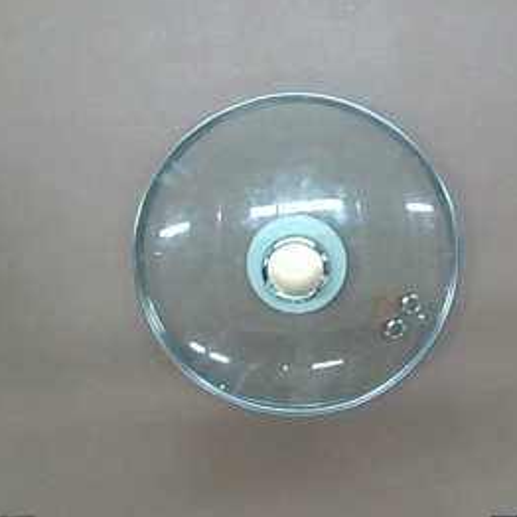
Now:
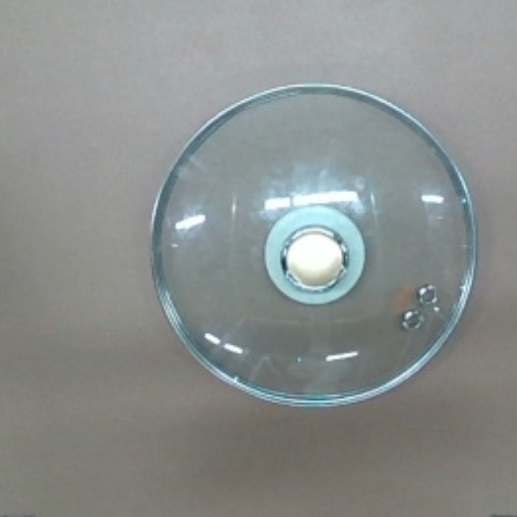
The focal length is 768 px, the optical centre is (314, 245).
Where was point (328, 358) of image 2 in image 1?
[313, 366]
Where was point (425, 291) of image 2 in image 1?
[407, 299]
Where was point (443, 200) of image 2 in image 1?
[426, 208]
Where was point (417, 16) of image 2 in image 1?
[400, 25]
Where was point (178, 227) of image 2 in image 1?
[161, 236]
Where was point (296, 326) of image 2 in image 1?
[281, 335]
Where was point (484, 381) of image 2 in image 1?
[468, 390]
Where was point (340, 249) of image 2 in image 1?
[321, 259]
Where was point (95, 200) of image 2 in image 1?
[79, 209]
